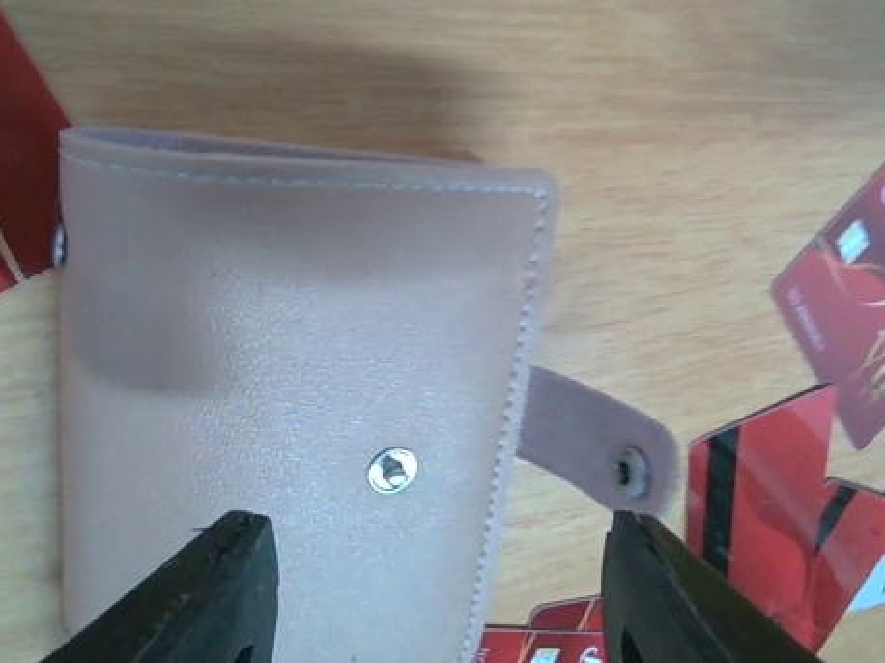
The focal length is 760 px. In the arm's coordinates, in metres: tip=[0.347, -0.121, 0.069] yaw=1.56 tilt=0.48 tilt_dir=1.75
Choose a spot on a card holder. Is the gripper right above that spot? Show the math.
Card holder: at (300, 325)
Going straight down, the gripper lands at: (350, 432)
Error right in the picture ≈ -0.007 m
Error up in the picture ≈ 0.020 m
Picture right, in the arm's axes = (cos(yaw), sin(yaw)) = (cos(1.56), sin(1.56)) = (0.011, 1.000)
Picture up, in the arm's axes = (-sin(yaw), cos(yaw)) = (-1.000, 0.011)
Move = error right * picture right + error up * picture up = -0.007 * (0.011, 1.000) + 0.020 * (-1.000, 0.011) = (-0.020, -0.007) m
Goal = tip + move = (0.347, -0.121) + (-0.020, -0.007) = (0.327, -0.128) m
Length of the move = sqrt((-0.020)^2 + (-0.007)^2) = 0.021 m
Lined up (within 0.02 m)? 0.021 >= 0.02, so no
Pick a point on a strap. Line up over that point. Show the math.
Strap: at (584, 435)
Going straight down, the gripper lands at: (350, 432)
Error right in the picture ≈ 0.049 m
Error up in the picture ≈ -0.015 m
Picture right, in the arm's axes = (cos(yaw), sin(yaw)) = (cos(1.56), sin(1.56)) = (0.011, 1.000)
Picture up, in the arm's axes = (-sin(yaw), cos(yaw)) = (-1.000, 0.011)
Move = error right * picture right + error up * picture up = 0.049 * (0.011, 1.000) + (-0.015) * (-1.000, 0.011) = (0.016, 0.049) m
Goal = tip + move = (0.347, -0.121) + (0.016, 0.049) = (0.363, -0.072) m
Length of the move = sqrt(0.016^2 + 0.049^2) = 0.052 m
Lined up before moving (within 0.02 m)? 0.052 >= 0.02, so no
